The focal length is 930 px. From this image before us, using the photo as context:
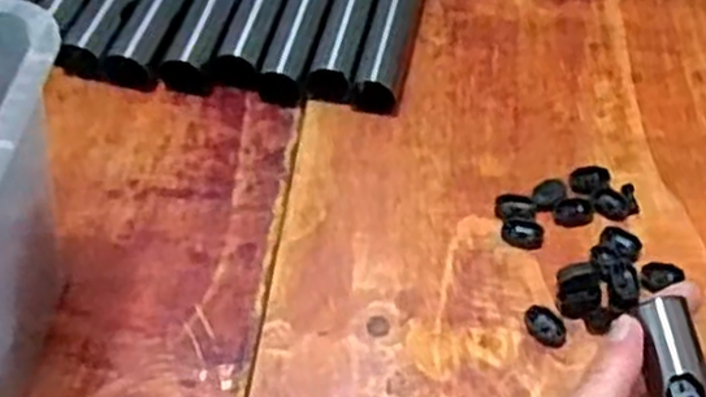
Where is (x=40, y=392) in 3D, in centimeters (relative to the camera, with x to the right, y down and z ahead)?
(-13.8, 8.6, 43.3)

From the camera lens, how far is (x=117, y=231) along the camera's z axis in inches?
19.21

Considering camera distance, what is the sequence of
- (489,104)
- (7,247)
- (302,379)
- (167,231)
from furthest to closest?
(489,104)
(167,231)
(302,379)
(7,247)

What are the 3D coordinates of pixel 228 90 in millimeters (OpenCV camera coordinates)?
(-71, -62, 549)

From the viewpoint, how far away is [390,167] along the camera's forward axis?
1.692ft

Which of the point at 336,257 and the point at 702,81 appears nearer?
the point at 336,257

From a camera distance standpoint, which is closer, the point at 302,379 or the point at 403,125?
the point at 302,379

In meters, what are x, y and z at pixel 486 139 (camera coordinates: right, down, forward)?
(0.076, -0.033, 0.525)

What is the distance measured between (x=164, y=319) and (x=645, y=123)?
286mm

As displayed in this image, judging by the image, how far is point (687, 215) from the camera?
0.485 metres

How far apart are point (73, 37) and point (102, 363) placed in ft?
0.653

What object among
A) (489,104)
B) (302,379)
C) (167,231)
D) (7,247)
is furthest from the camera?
(489,104)

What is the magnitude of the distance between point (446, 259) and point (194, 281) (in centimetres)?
12.5

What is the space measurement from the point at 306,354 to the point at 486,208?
12.5 centimetres

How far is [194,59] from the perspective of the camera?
53.8cm

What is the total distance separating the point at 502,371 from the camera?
432 millimetres

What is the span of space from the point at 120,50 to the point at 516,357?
27.8cm

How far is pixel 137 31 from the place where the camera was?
546 millimetres

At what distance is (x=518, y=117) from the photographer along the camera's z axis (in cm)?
53.5

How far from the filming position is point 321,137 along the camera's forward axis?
1.738ft

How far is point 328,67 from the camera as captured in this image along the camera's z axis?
0.530 m

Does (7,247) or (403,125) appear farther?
(403,125)

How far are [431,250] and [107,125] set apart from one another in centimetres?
19.4
